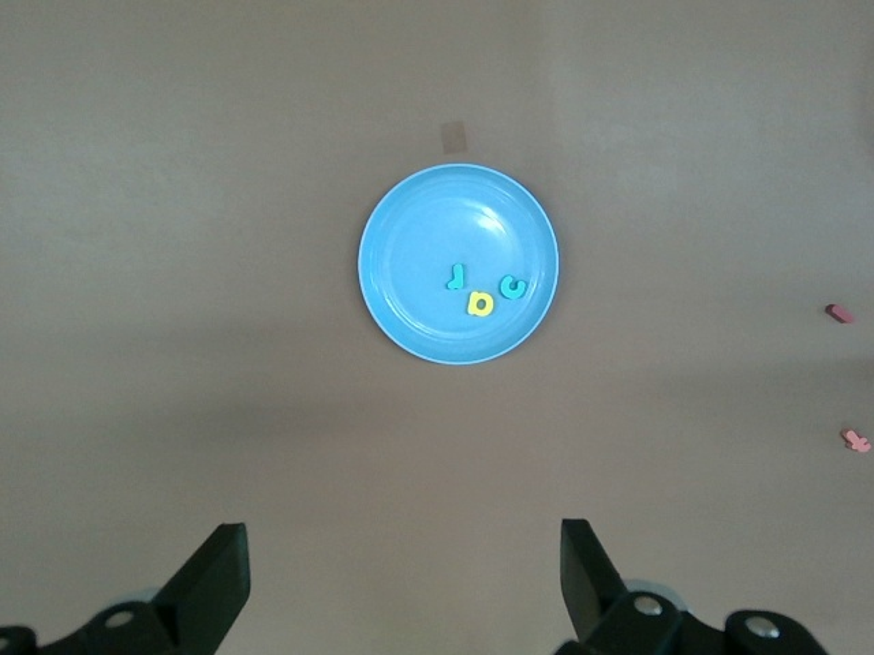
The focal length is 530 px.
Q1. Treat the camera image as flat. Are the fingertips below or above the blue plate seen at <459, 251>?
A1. below

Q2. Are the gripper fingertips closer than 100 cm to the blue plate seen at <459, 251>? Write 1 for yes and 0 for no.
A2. 1

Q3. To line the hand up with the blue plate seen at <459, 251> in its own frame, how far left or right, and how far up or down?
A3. right: 2.8 cm / up: 11.2 cm

